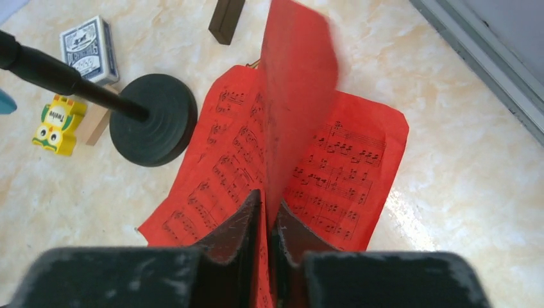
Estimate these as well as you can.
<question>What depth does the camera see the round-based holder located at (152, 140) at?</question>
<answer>I'd estimate 30.4 centimeters.</answer>
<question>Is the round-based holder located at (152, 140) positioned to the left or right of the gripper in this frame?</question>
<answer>The round-based holder located at (152, 140)? left.</answer>
